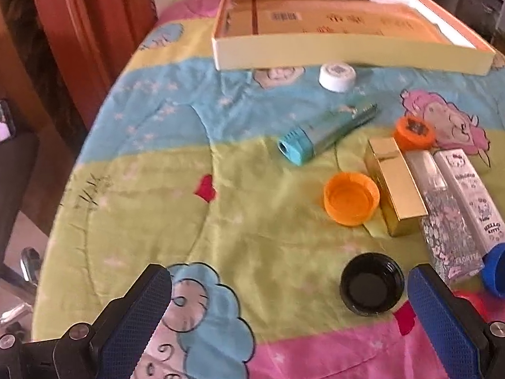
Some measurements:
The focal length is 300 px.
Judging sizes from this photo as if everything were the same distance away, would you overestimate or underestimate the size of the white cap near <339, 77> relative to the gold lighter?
underestimate

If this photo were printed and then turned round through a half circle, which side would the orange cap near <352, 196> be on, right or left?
left

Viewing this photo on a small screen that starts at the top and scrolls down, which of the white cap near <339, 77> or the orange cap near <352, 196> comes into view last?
the orange cap

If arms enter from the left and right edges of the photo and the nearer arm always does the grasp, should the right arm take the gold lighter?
yes

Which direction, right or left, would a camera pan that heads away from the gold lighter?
left

